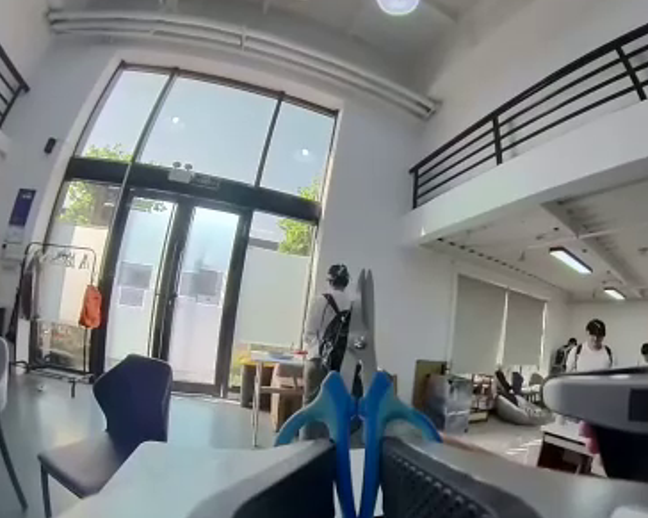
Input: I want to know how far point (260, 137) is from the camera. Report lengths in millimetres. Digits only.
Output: 3926
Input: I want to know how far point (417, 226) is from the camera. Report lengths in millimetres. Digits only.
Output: 3737
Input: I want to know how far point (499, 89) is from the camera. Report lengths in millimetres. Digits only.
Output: 2841
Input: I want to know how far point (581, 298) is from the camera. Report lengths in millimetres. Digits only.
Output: 4521
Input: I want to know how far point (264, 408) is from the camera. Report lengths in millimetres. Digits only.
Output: 2872
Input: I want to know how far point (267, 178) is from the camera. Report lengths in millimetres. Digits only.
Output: 3829
